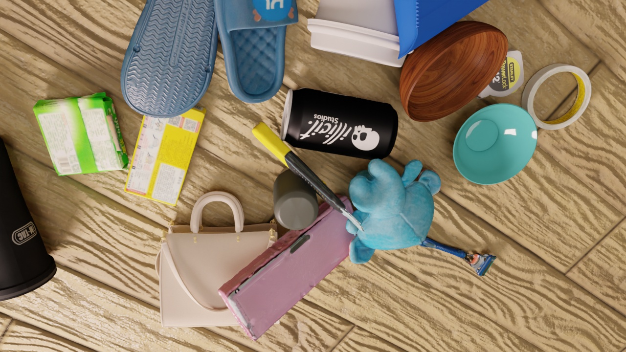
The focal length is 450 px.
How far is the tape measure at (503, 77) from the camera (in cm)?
62.8
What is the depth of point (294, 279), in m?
0.63
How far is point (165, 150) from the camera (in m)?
0.61
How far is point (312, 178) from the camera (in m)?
0.57
